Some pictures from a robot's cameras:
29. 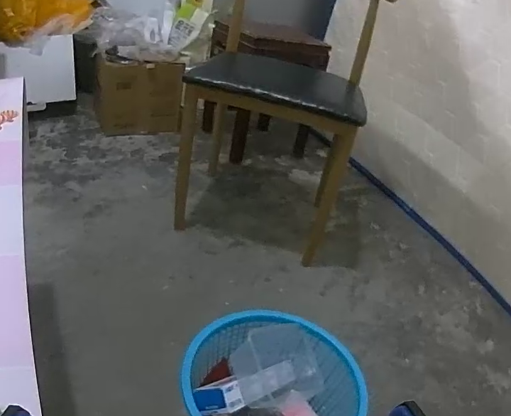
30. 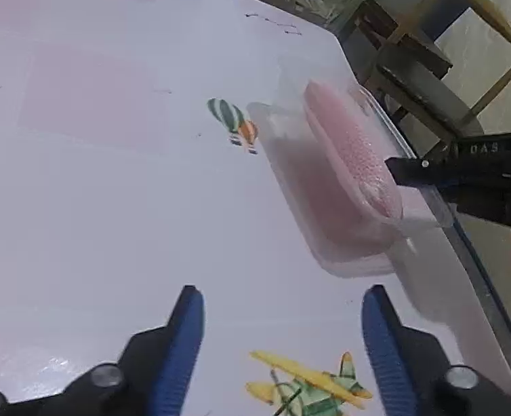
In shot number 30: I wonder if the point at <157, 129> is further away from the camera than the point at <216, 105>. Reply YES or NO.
NO
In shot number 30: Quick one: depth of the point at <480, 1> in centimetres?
96.5 cm
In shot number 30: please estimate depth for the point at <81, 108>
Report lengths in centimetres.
22.3 cm
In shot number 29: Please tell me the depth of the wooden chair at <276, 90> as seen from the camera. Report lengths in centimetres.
90.8 cm
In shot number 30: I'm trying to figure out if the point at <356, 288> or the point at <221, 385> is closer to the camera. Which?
the point at <221, 385>
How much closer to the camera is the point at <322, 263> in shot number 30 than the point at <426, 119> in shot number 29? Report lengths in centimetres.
110.6 cm
